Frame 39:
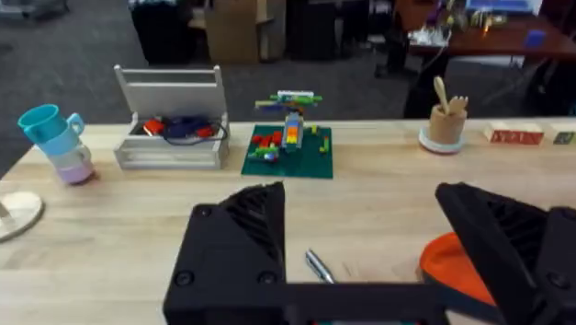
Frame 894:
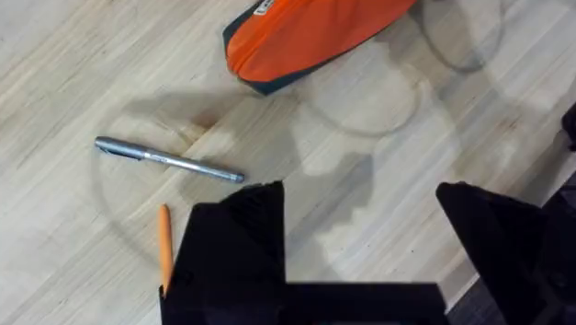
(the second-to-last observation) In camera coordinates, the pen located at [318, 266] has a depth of 43.2 centimeters.
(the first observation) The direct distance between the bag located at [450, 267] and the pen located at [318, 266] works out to 15.5 centimeters.
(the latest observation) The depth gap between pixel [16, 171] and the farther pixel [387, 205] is 8.3 centimeters.
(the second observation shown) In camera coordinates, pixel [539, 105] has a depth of 42.3 centimeters.
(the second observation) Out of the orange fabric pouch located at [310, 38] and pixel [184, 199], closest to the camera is the orange fabric pouch located at [310, 38].
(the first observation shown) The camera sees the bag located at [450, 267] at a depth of 38.1 centimeters.
